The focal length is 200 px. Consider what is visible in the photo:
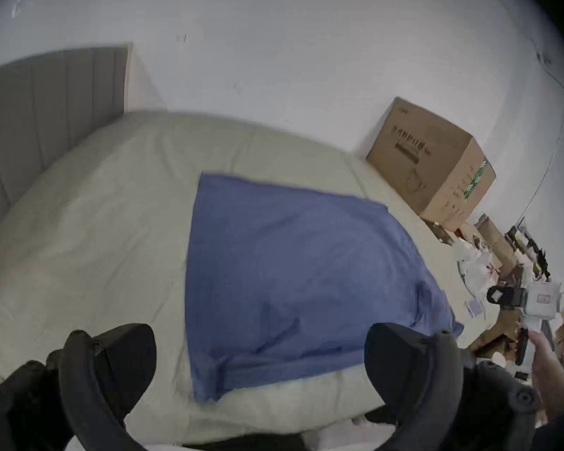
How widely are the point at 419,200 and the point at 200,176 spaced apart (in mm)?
996

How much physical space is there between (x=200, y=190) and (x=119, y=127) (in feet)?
1.891

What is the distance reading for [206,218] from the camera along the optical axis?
0.368 meters

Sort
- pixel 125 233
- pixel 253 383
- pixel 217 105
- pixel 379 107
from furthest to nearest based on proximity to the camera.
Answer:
pixel 379 107
pixel 217 105
pixel 125 233
pixel 253 383

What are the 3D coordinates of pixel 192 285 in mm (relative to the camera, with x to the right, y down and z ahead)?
(-128, 87, 263)

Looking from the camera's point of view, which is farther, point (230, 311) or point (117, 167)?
point (117, 167)

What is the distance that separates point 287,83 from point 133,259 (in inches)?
41.38

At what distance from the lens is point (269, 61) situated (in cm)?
78.9

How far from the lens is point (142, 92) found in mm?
718

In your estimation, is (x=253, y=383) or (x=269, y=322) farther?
(x=269, y=322)

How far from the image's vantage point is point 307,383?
0.704 ft

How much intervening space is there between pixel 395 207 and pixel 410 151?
43.0 cm

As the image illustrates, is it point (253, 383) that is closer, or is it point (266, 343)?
point (253, 383)

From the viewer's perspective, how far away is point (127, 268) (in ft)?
0.777

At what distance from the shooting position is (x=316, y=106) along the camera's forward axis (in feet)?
3.286

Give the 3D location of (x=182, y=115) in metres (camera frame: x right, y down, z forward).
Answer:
(-0.479, -0.560, 0.826)

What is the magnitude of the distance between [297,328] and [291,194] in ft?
1.156

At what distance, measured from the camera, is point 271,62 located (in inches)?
31.30

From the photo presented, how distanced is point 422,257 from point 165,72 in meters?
1.344

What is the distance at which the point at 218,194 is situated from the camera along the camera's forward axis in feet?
1.431

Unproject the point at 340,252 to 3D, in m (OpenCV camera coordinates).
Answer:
(0.131, 0.059, 0.434)

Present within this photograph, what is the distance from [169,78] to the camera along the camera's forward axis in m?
0.720

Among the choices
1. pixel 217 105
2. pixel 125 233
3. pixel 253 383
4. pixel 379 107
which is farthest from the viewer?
pixel 379 107
